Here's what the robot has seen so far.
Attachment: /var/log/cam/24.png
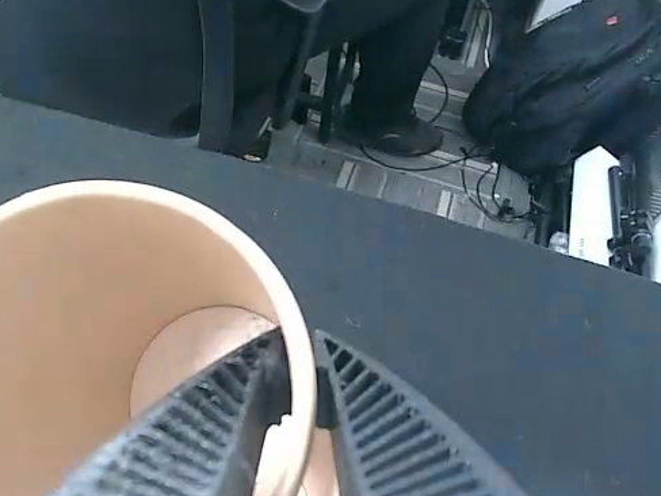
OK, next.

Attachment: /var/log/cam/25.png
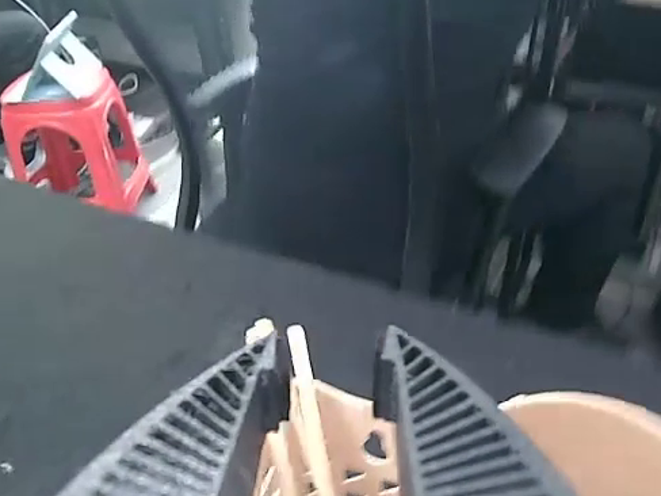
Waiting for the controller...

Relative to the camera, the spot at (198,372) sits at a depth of 41.8 cm.
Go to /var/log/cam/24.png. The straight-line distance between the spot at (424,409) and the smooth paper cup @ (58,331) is 10.9 cm.
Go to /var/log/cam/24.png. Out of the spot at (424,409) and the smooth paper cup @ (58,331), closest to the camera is the spot at (424,409).
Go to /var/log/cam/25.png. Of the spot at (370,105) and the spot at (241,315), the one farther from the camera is the spot at (370,105).
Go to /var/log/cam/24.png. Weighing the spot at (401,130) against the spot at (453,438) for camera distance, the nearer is the spot at (453,438).
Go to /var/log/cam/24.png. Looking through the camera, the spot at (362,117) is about 131.6 cm away.
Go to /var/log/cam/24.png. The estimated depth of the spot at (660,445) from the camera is 37.6 cm.
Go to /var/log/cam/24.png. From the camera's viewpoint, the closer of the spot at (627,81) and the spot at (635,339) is the spot at (635,339).
